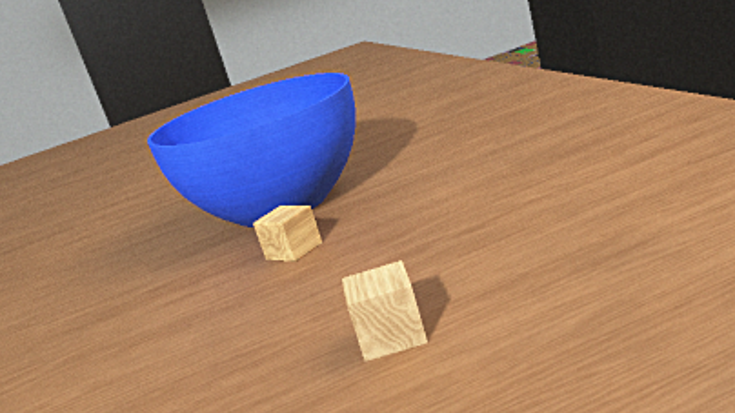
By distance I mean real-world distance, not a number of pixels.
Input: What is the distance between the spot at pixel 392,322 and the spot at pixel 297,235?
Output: about 6.1 inches
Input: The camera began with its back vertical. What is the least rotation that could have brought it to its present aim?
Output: about 19 deg
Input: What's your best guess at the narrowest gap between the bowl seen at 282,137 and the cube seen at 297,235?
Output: about 0.6 inches
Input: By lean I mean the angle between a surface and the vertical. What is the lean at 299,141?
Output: about 8 deg
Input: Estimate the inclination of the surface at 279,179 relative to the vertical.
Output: about 24 deg
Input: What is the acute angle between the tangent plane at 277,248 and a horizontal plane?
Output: about 90 deg
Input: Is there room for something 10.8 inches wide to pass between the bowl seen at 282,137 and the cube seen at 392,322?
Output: no
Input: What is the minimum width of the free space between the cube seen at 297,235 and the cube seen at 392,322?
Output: about 4.6 inches
